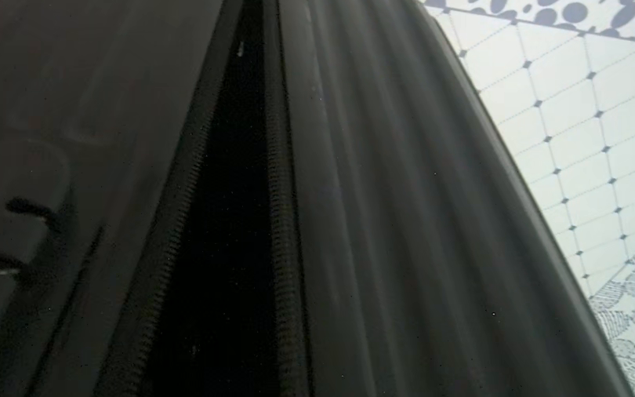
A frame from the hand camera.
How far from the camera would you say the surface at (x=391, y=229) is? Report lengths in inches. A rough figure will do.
~6 inches
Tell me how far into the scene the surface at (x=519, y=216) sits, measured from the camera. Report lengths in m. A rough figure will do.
~0.17 metres
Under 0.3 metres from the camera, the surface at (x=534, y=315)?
yes
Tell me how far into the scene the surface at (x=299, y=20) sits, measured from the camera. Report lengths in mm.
~222 millimetres
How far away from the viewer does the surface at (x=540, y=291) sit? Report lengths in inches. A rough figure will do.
~6 inches
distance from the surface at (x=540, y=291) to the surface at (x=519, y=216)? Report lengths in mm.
~25 millimetres
